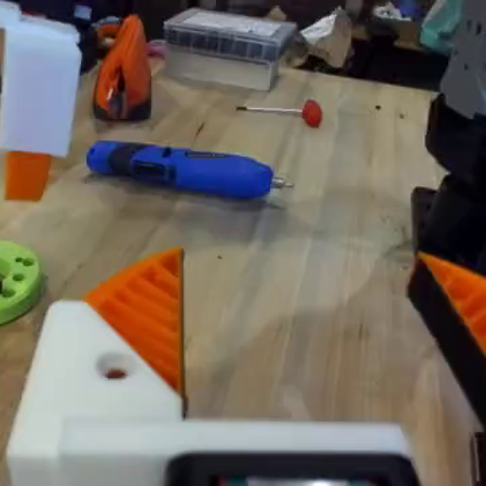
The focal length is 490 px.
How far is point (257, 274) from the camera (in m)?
0.439
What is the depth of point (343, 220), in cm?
51.8
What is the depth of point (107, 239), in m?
0.468
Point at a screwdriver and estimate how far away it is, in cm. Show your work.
Pixel: (220, 174)
Edges: (86, 155), (292, 184)
Size in pixels = √((292 - 86)² + (184 - 155)²) = 208 px
Real size ≈ 23.7 cm
Distance = focal length · real size / size in pixels = 490 · 23.7 / 208 = 55.8 cm
